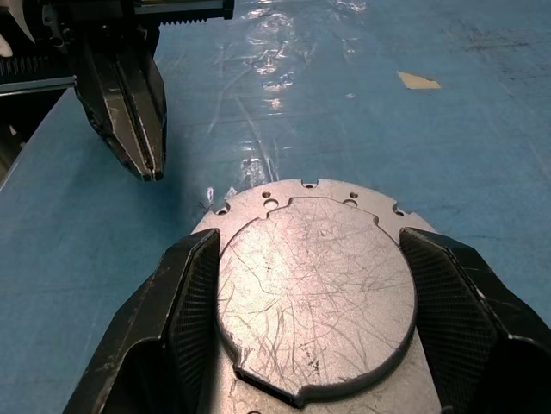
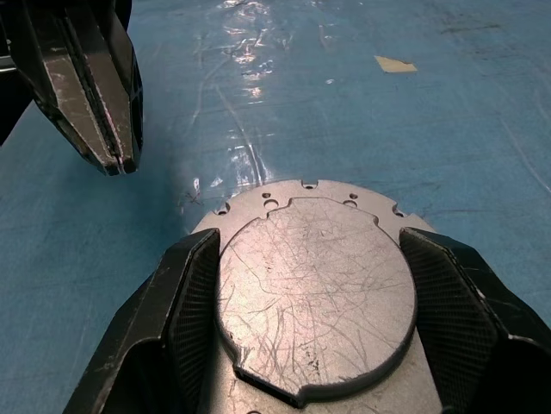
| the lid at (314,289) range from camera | 8.6 centimetres |
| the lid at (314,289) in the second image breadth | 5.1 centimetres |
